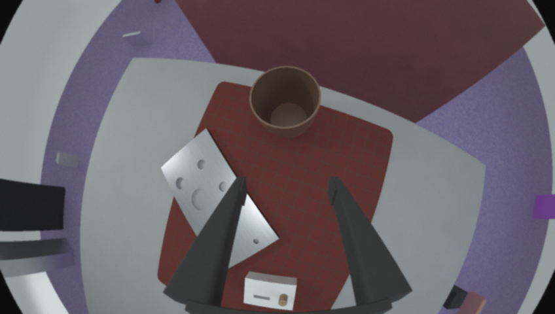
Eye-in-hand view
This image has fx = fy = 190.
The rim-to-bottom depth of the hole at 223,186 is 0.007 m.
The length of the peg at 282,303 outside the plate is 0.018 m.
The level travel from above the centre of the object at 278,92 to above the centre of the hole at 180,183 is 0.213 m.
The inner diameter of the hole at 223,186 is 0.015 m.
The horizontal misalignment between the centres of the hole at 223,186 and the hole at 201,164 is 0.054 m.
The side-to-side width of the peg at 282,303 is 0.013 m.
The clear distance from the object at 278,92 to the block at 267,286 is 0.214 m.
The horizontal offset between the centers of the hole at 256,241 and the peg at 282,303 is 0.099 m.
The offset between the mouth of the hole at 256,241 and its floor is 0.009 m.
